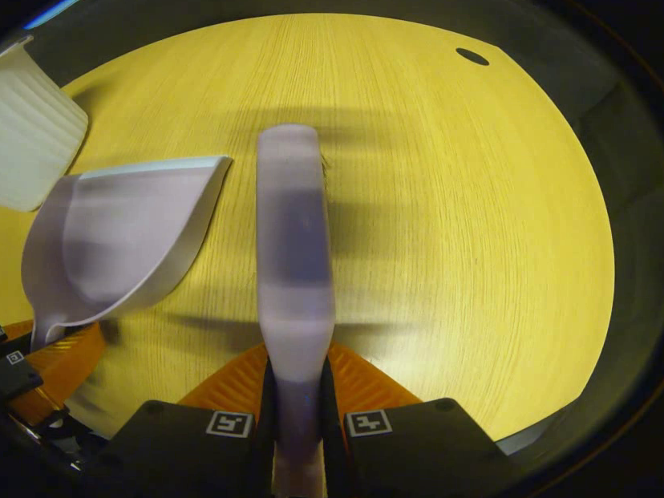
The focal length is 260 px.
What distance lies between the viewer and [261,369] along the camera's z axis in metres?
0.11

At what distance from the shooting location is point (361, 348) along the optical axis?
17.5 centimetres

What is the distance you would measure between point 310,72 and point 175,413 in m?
0.34

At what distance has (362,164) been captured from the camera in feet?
0.66

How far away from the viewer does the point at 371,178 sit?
0.656 ft

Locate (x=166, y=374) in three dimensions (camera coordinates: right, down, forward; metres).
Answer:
(-0.135, 0.124, 0.159)

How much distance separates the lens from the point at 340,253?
0.613 feet

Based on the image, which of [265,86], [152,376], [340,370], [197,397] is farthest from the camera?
[265,86]

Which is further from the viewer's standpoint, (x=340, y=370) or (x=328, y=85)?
(x=328, y=85)

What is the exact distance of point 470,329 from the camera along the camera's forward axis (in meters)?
0.18

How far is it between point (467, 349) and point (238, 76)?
393 millimetres

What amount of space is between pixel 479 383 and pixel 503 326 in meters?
0.06

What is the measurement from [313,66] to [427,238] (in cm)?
25.3

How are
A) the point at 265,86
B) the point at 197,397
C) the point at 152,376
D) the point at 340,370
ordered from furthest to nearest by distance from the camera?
the point at 265,86 > the point at 152,376 > the point at 340,370 > the point at 197,397

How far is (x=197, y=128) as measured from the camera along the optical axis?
205 millimetres

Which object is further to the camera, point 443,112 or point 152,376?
point 443,112

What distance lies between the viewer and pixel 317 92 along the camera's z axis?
0.22m

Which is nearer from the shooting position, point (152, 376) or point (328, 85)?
point (152, 376)

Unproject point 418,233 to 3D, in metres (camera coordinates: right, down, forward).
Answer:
(0.068, -0.013, 0.192)

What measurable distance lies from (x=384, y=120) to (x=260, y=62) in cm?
18.3

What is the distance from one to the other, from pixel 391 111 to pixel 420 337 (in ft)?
0.76

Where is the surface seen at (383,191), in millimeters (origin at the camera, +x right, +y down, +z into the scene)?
(42, -52, 198)

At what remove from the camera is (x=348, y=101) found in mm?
217
